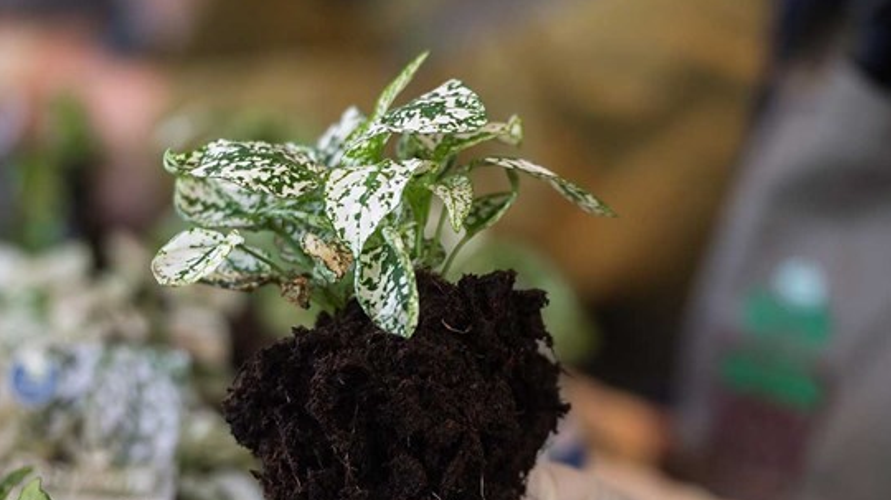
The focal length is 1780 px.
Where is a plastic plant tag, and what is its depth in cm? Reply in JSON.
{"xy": [94, 439], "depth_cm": 57.5}
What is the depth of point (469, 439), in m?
0.454
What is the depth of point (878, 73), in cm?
76.9
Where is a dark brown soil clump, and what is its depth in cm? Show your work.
Pixel: (406, 421)
Opposite edges: (258, 457), (555, 382)
Size in the image = √((555 - 258)² + (457 - 382)²) = 306 px
True size ≈ 7.9 cm
Distance from the camera = focal length × true size / size in the image = 1780 × 7.9 / 306 = 46.0 cm
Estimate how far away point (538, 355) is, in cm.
48.3
